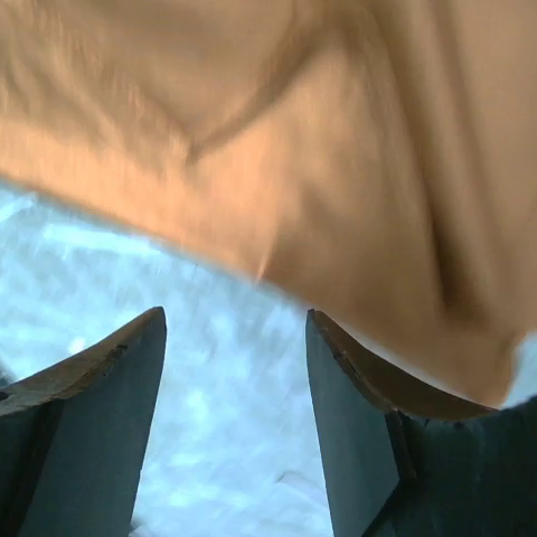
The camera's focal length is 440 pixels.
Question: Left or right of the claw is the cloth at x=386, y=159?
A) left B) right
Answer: B)

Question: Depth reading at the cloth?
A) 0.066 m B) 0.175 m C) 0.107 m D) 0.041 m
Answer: B)

